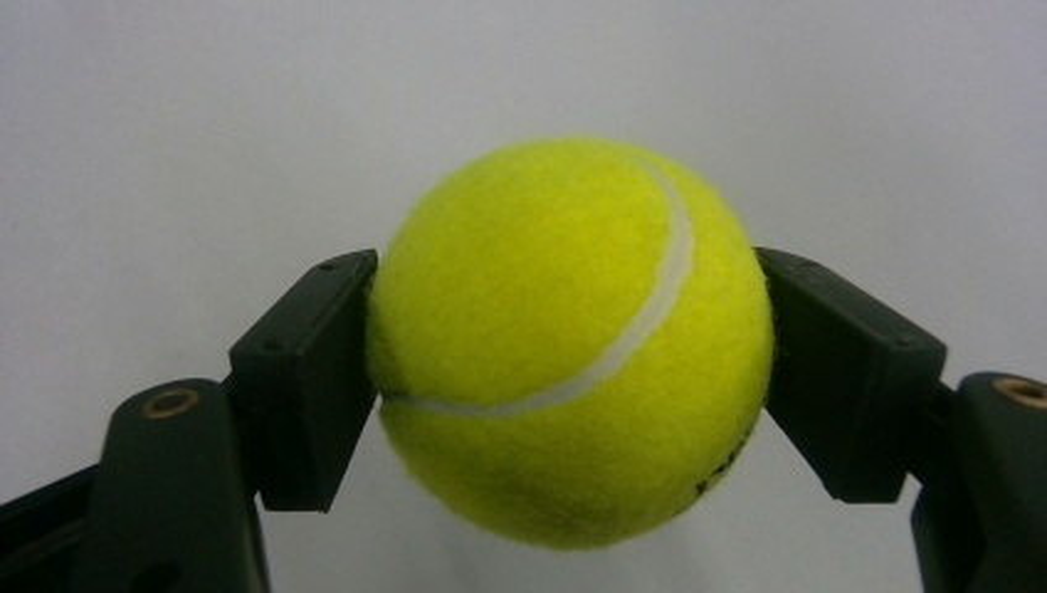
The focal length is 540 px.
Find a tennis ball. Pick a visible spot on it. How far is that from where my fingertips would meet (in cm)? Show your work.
Where the fingertips would meet: at (565, 327), depth ≈ 11.2 cm
Tennis ball: at (569, 324), depth ≈ 6.7 cm
Ahead = object depth - fingertip depth = 6.7 - 11.2 = -4.5 cm
Right of the fingertips ≈ -0.3 cm
Down from the fingertips ≈ -0.3 cm
Total distance = √(ahead² + right² + down²) = √((-4.5)² + (-0.3)² + (-0.3)²) = 4.5 cm
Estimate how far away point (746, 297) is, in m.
0.075
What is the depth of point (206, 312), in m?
0.184
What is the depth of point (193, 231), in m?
0.189
